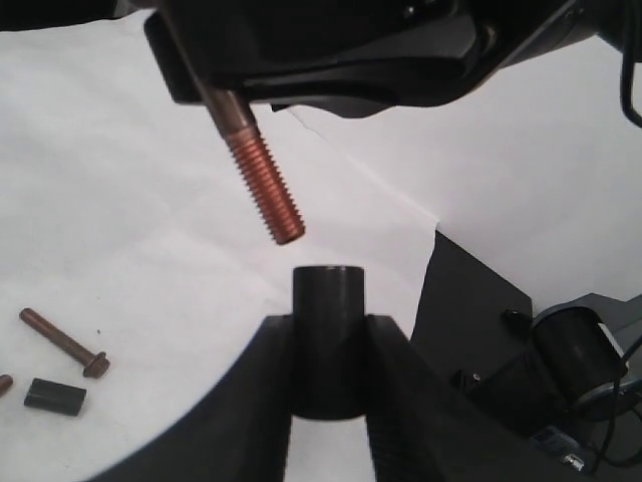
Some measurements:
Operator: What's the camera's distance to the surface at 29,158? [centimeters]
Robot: Around 46.5 centimeters.
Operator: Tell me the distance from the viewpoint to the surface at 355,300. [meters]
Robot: 0.113 meters.
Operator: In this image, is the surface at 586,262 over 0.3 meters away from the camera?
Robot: yes
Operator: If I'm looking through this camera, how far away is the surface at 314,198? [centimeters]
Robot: 66.6 centimeters or so.
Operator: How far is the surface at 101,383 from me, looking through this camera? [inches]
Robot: Estimated at 13.9 inches.
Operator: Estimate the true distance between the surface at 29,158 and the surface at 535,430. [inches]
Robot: Around 21.3 inches.
